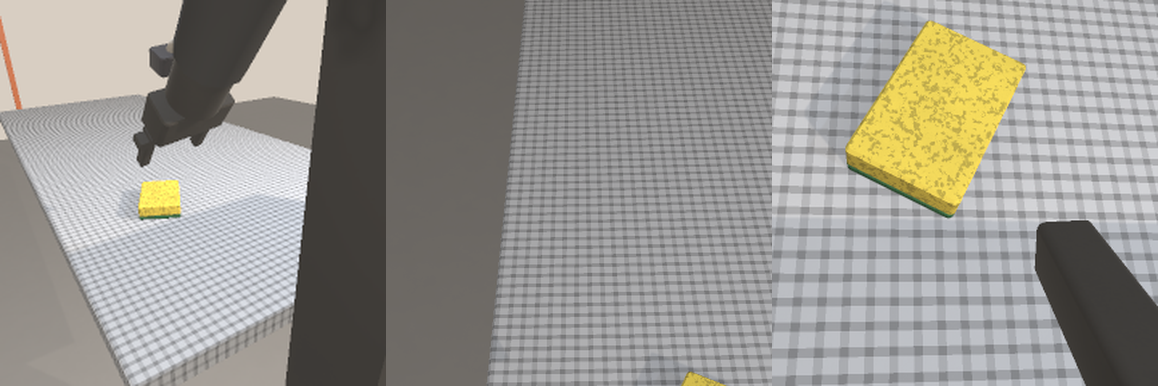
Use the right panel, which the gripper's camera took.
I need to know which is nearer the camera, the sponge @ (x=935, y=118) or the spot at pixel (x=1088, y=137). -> The sponge @ (x=935, y=118) sits closer.
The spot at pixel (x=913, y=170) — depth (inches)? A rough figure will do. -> About 10 in from the camera.
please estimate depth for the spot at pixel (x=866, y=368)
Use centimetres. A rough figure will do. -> 23 cm or so.
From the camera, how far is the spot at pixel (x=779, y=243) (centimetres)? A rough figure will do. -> Depth: 25 cm.
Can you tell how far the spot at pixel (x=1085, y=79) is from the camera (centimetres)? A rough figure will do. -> Depth: 33 cm.
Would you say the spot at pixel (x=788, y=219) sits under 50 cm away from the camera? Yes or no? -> yes
